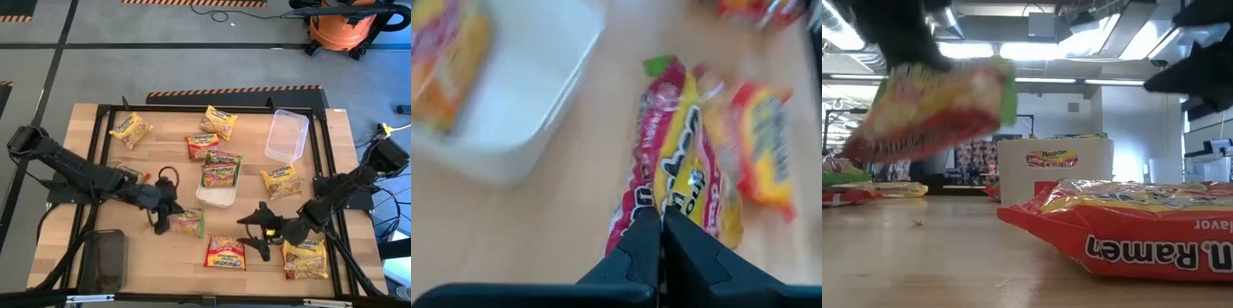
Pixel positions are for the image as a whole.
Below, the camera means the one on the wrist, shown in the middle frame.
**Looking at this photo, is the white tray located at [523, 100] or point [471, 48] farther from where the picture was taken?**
the white tray located at [523, 100]

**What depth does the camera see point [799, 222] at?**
30.0 centimeters

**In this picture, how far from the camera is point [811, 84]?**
40.7 centimeters

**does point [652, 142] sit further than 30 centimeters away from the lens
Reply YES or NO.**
NO

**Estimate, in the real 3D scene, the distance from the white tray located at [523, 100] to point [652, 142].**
19.3 centimeters

